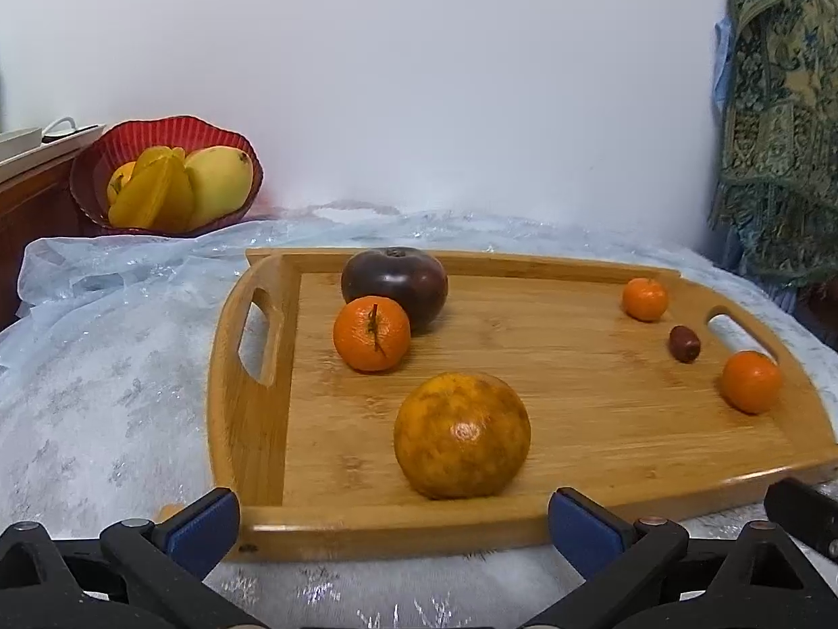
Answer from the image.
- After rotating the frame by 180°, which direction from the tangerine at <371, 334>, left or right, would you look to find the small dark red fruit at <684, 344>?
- Left.
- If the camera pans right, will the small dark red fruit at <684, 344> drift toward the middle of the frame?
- Yes.
